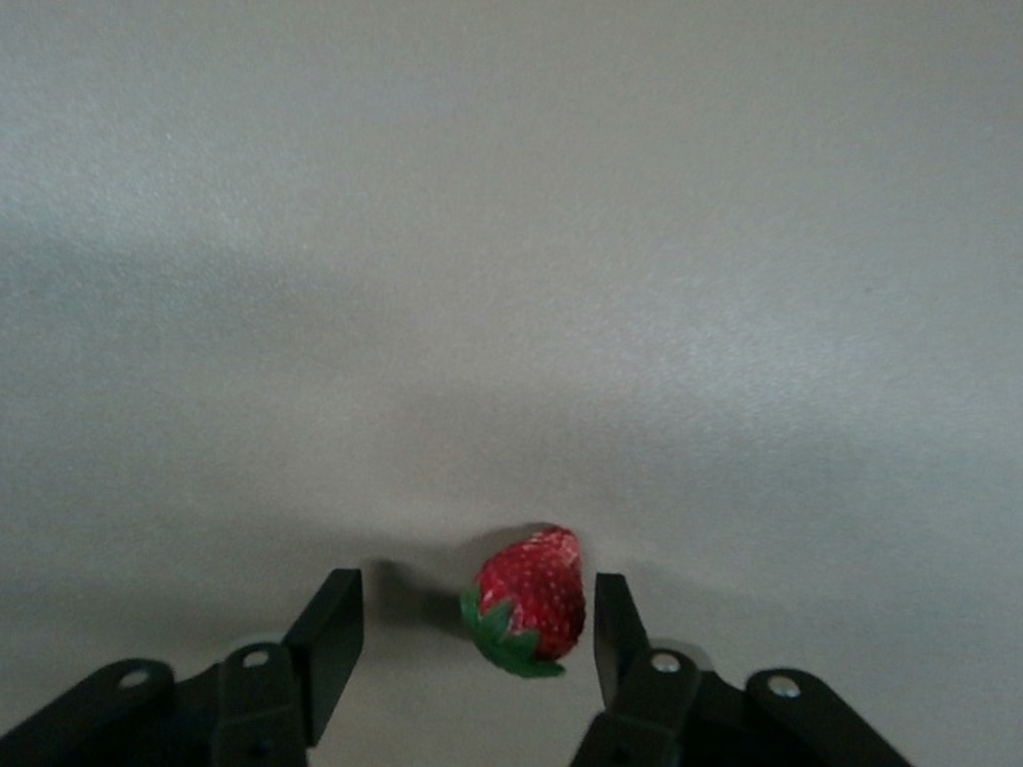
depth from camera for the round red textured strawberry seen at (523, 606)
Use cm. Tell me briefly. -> Roughly 14.4cm from the viewpoint.
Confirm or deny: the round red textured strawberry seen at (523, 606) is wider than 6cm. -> no
